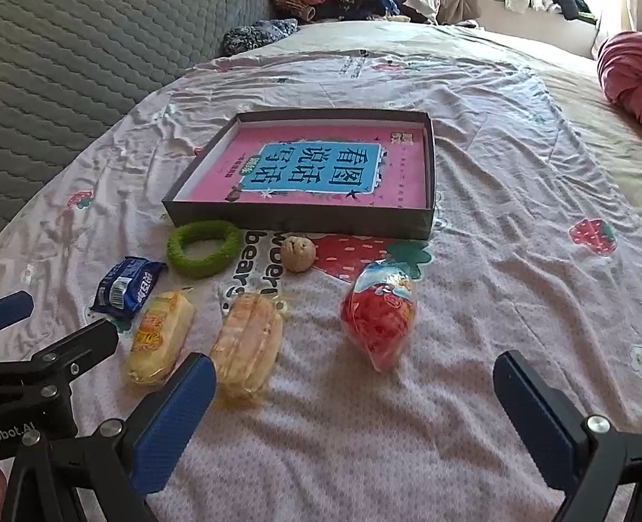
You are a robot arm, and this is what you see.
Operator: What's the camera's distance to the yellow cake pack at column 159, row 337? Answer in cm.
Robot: The depth is 23.6 centimetres.
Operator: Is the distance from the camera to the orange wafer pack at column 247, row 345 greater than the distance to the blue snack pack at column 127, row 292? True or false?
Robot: False.
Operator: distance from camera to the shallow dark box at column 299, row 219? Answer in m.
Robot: 0.330 metres or so.
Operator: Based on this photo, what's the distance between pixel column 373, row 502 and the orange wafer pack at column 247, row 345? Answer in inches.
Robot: Around 5.2 inches, point to point.
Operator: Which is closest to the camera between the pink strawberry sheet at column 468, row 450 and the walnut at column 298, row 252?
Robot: The pink strawberry sheet, I think.
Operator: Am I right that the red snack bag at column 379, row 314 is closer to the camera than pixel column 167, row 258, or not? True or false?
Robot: True.
